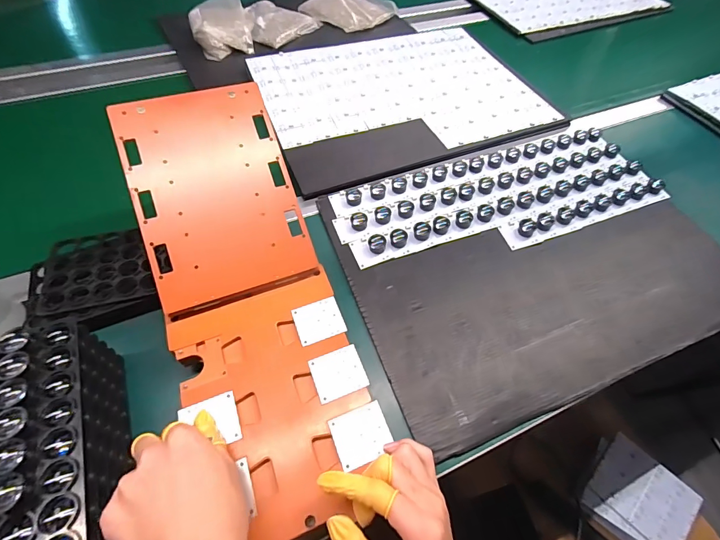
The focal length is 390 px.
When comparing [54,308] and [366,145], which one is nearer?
[54,308]

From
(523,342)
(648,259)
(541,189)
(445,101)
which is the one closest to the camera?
(523,342)

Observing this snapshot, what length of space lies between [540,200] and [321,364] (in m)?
0.380

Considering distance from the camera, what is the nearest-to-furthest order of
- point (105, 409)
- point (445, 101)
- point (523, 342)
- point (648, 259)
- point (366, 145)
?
point (105, 409) < point (523, 342) < point (648, 259) < point (366, 145) < point (445, 101)

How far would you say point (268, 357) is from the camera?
0.393m

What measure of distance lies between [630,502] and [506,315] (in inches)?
24.59

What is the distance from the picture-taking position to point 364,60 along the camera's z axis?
2.389 ft

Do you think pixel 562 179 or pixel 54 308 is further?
pixel 562 179

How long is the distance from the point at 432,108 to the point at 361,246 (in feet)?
1.035

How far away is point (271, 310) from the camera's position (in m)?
0.420

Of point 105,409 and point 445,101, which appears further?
point 445,101

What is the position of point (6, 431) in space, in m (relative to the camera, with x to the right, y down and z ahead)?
(-0.245, 0.112, 0.293)

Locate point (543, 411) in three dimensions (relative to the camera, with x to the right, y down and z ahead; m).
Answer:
(0.185, 0.141, 0.389)

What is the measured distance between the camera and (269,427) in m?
0.357

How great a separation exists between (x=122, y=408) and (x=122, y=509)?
0.485 ft

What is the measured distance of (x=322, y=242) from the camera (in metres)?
0.506

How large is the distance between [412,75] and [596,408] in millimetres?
881

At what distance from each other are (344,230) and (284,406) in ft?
0.769

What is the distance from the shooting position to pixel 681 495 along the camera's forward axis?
75.1cm

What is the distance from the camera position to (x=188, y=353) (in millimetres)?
397

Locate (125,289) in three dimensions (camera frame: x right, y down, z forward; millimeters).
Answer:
(-251, 20, 438)

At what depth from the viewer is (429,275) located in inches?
18.38

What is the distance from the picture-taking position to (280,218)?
436 millimetres
